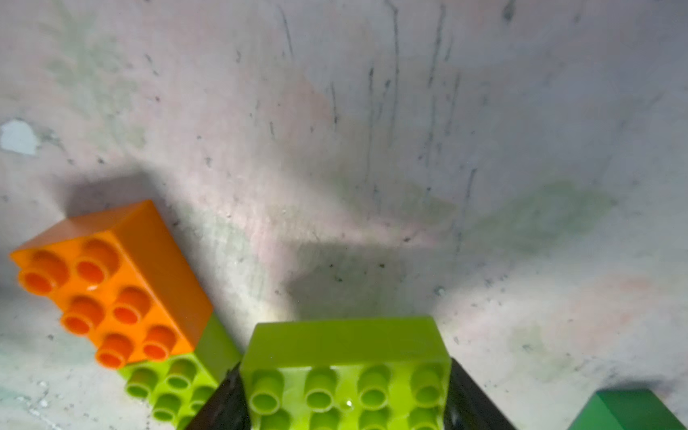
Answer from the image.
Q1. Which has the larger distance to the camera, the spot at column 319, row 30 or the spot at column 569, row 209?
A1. My answer is the spot at column 569, row 209.

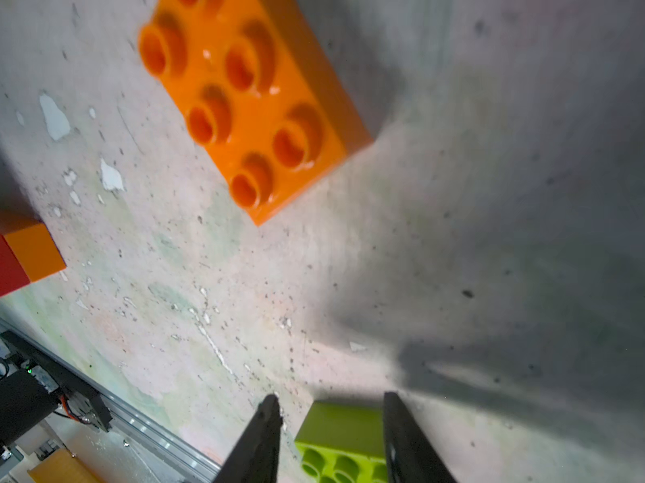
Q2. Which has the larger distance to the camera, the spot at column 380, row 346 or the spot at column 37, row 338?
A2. My answer is the spot at column 37, row 338.

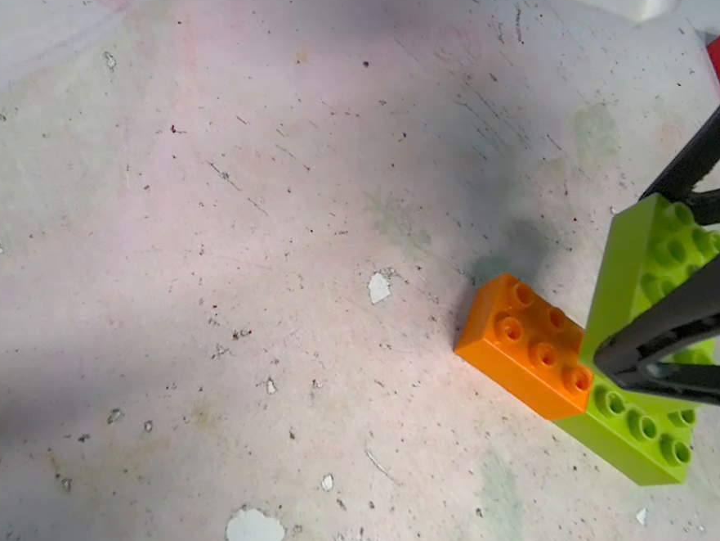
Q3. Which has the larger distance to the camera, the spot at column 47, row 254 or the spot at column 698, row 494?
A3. My answer is the spot at column 698, row 494.

